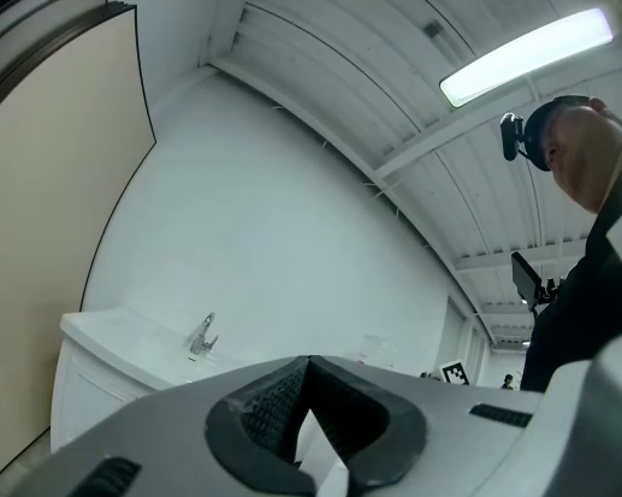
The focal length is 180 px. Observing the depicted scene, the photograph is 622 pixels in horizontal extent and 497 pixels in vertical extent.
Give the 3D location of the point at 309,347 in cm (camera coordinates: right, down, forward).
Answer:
(-0.8, 73.0, 123.4)

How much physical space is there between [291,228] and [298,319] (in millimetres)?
690

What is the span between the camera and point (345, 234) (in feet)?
5.47

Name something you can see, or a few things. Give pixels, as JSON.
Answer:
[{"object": "cabinet", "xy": [104, 351]}]

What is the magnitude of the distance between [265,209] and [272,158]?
499 millimetres

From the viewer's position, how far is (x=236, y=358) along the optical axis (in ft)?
3.21

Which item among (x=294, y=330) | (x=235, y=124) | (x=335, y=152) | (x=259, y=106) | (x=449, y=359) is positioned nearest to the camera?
(x=294, y=330)

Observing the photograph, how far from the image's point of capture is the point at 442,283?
99.11 inches

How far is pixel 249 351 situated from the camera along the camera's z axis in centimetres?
102.8

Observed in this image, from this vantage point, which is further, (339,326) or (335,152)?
(335,152)

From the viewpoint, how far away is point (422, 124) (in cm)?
132.0

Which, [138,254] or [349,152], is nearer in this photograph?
[138,254]

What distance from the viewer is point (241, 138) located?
1.36 metres

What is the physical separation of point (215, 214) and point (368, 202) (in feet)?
5.00

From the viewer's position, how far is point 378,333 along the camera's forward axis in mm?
1601

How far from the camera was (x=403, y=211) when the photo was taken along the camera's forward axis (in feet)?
6.57

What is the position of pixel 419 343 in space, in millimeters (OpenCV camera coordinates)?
(1377, 1173, 1921)

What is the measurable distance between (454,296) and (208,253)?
3747 mm
